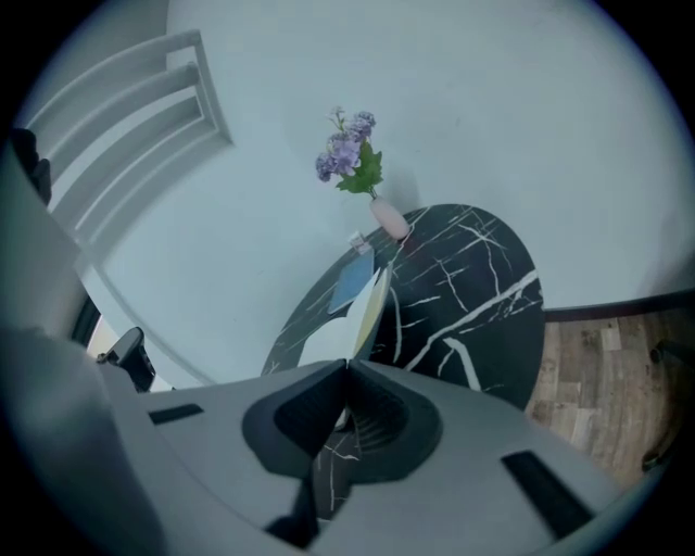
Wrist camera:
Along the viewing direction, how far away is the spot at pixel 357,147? Around 252 mm.
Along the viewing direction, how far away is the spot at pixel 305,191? Around 722 mm.
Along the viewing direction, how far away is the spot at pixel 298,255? Around 818 mm.
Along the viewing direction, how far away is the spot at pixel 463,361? Around 135 mm.
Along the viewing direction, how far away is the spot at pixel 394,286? Around 312 mm.
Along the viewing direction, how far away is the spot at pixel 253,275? Around 693 mm.
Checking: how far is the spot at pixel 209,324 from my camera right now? Depth: 562 mm.
